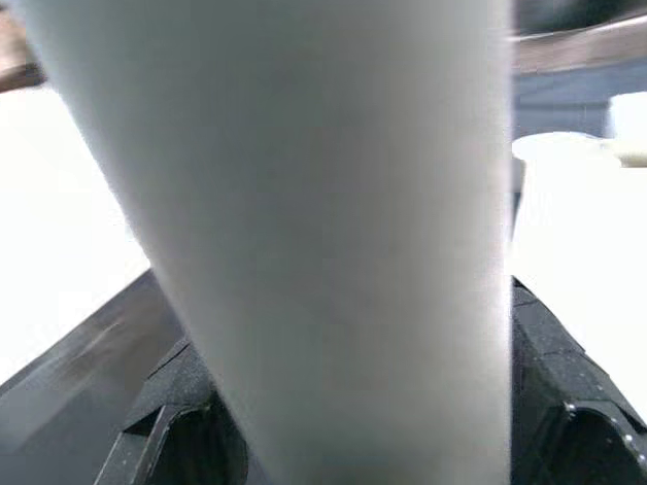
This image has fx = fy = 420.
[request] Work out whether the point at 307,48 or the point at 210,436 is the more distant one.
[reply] the point at 210,436
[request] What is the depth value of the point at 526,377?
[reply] 64 millimeters
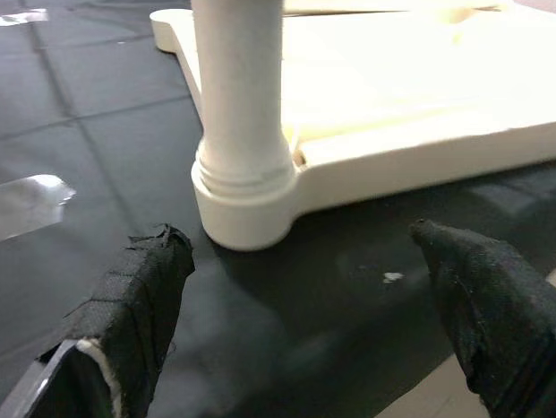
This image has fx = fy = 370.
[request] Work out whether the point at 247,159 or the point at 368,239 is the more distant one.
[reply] the point at 368,239
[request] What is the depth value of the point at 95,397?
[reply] 63 millimeters
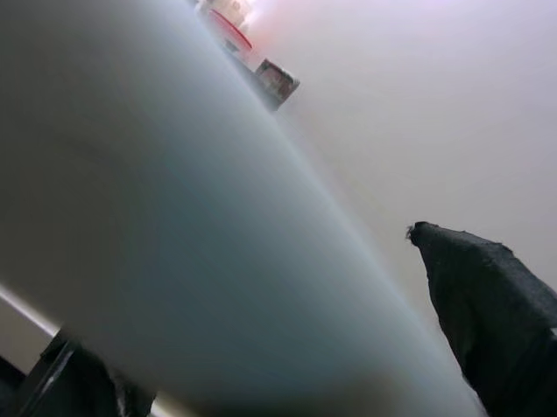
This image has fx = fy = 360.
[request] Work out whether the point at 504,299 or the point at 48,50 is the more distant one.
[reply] the point at 504,299
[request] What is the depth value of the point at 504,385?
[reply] 64 millimeters
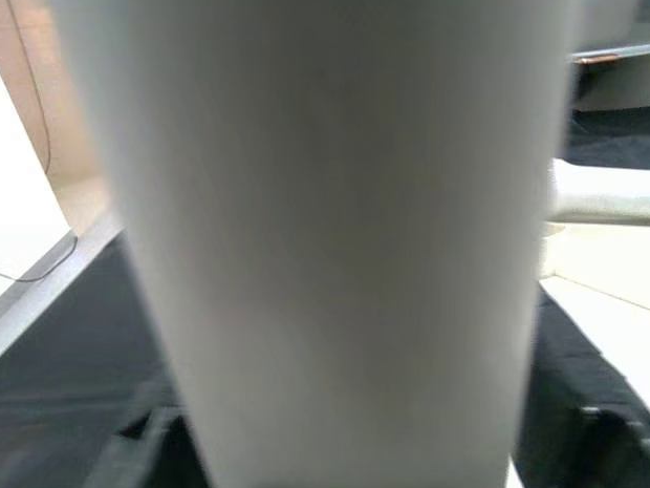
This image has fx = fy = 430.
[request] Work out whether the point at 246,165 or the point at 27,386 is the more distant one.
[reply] the point at 27,386
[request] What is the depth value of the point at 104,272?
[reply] 365 millimeters
